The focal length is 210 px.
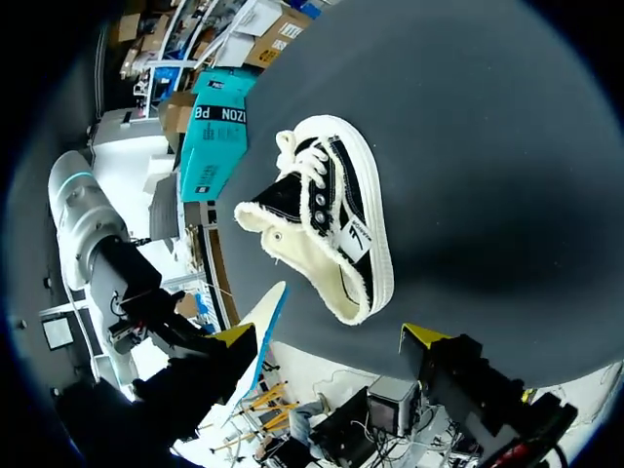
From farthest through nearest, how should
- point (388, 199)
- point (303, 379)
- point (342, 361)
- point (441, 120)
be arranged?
point (303, 379)
point (342, 361)
point (388, 199)
point (441, 120)

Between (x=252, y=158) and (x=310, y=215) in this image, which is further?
(x=252, y=158)

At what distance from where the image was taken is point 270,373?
2.919 meters

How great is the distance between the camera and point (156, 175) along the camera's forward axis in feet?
7.159

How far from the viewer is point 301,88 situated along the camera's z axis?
0.942ft

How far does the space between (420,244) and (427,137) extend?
11.4 centimetres

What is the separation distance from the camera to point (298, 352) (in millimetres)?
2013

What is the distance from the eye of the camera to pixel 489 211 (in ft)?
0.462

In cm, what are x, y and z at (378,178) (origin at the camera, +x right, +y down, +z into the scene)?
(6.2, -8.0, 22.2)

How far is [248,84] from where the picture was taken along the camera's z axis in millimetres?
433

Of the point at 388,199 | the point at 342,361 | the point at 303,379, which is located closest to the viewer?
the point at 388,199

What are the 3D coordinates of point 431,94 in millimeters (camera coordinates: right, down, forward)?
(114, -167, 152)

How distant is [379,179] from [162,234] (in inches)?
117.04

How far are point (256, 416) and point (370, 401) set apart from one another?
8.031 ft

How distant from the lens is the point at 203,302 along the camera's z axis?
59.96 inches

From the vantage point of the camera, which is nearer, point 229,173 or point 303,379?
point 229,173

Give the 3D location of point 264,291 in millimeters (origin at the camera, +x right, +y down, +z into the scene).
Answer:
(-147, 103, 475)

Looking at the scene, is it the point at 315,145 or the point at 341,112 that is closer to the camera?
the point at 315,145

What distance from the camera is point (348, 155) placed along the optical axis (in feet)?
0.668

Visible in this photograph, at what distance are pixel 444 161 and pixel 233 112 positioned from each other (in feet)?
1.746

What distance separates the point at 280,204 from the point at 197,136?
392 millimetres

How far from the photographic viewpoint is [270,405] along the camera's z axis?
8.147 feet

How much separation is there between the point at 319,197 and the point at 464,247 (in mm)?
147
